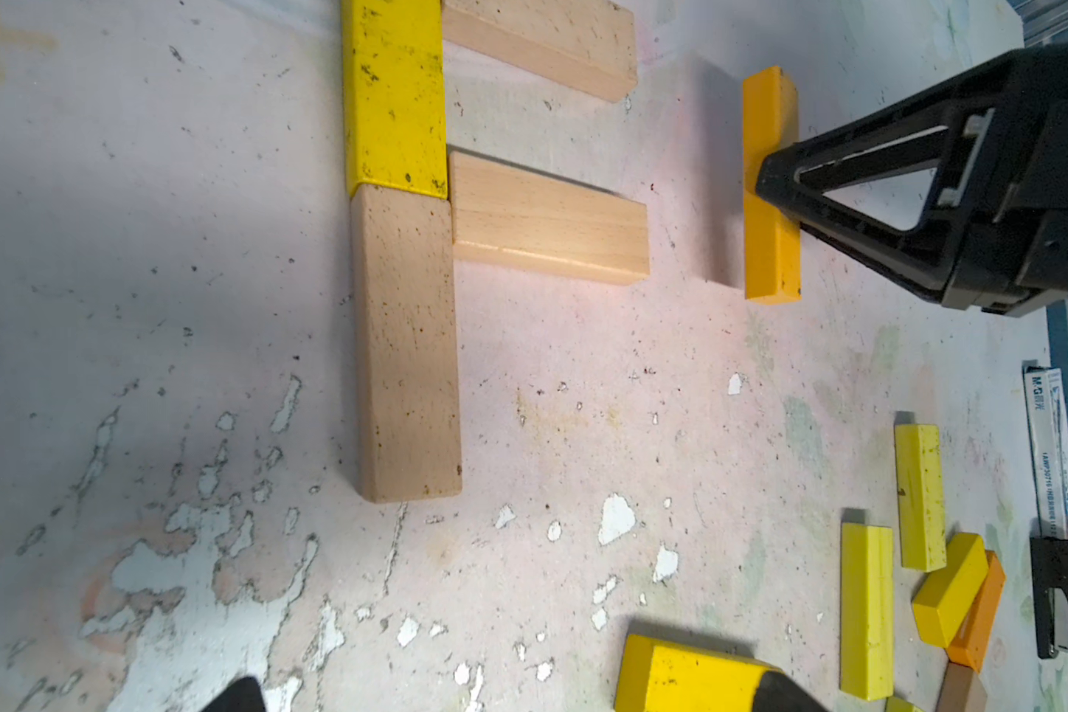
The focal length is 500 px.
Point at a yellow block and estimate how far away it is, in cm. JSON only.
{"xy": [394, 80], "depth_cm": 15.3}
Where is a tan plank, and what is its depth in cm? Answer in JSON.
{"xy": [517, 12], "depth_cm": 17.9}
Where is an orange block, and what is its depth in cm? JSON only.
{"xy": [969, 646], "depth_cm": 34.5}
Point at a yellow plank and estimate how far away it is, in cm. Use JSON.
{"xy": [866, 541], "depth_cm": 28.2}
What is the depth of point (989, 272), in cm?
14.6
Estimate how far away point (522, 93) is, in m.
0.193
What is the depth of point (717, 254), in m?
0.247
